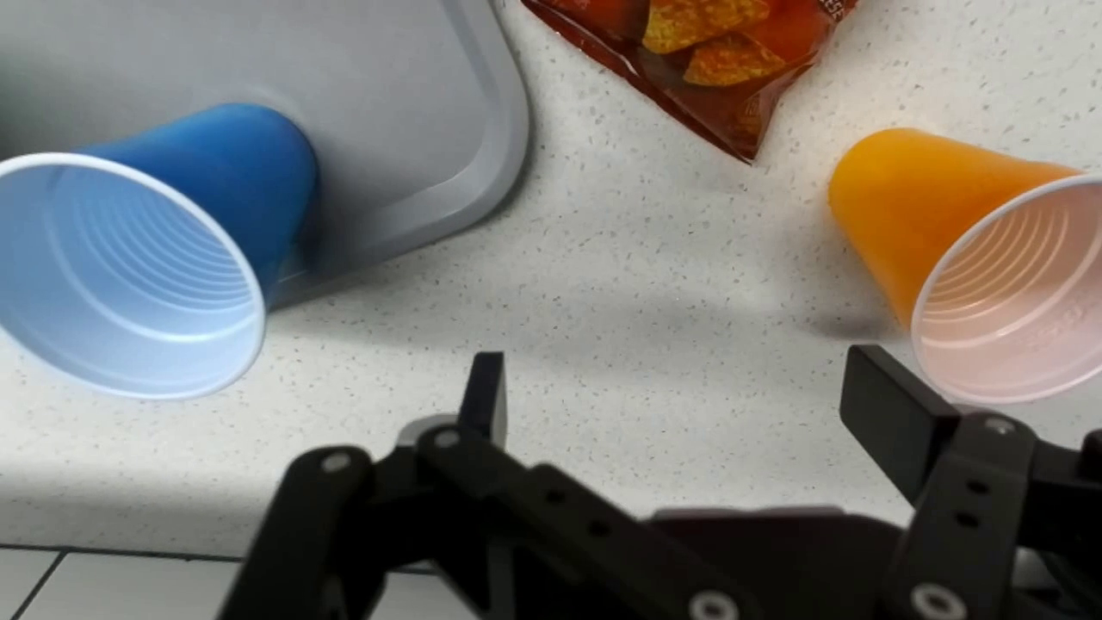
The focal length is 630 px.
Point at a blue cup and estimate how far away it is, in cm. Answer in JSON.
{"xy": [151, 220], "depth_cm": 25.8}
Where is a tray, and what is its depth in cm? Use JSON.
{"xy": [388, 71], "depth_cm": 28.2}
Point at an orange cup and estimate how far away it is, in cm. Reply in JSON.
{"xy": [969, 222], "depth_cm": 21.0}
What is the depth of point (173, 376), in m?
0.232
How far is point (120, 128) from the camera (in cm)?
29.1
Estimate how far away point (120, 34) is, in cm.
27.1
